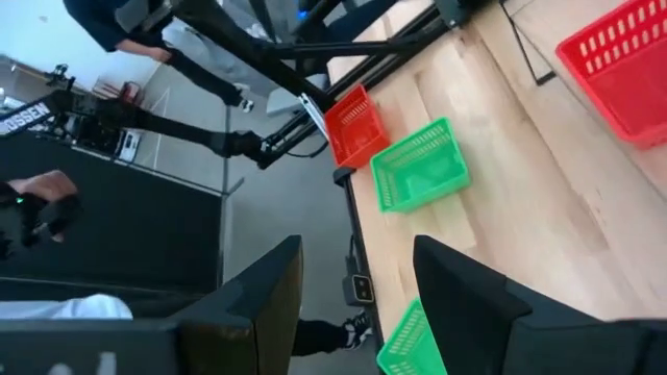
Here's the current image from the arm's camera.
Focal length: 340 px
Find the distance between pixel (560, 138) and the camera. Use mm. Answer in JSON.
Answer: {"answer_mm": 462}
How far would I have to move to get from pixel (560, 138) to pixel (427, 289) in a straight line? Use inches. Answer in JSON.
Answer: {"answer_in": 19}
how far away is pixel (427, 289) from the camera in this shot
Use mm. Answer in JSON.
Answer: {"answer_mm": 94}
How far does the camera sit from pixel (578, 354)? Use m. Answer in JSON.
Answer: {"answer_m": 0.05}
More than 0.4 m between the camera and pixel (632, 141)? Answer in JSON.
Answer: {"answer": false}
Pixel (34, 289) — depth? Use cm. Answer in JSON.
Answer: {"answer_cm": 159}
